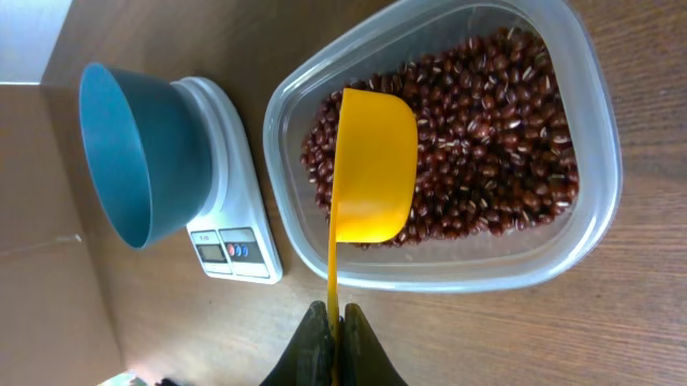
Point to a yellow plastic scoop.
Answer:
(374,161)

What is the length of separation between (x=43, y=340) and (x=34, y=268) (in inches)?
7.15

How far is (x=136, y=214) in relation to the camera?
0.37 metres

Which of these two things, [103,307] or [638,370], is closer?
[638,370]

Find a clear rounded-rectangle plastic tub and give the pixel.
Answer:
(451, 276)

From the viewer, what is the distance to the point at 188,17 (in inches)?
14.77

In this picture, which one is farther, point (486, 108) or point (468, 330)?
point (468, 330)

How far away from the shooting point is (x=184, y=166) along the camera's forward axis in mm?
291

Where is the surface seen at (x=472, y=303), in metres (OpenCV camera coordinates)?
(0.084, 0.071, 0.222)

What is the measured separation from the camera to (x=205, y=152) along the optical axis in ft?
1.03

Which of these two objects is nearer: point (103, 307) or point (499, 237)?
point (499, 237)

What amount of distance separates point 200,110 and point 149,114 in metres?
0.05

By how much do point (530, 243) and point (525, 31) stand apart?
0.294 feet

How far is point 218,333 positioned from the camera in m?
0.49

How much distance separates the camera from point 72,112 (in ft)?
2.50

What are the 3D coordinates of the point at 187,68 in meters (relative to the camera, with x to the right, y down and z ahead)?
(-0.176, -0.142, 0.397)

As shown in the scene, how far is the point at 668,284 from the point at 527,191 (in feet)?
0.26

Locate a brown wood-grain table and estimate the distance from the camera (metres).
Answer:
(612, 343), 0.175 metres

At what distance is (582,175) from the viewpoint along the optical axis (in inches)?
4.99

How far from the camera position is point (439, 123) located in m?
0.17
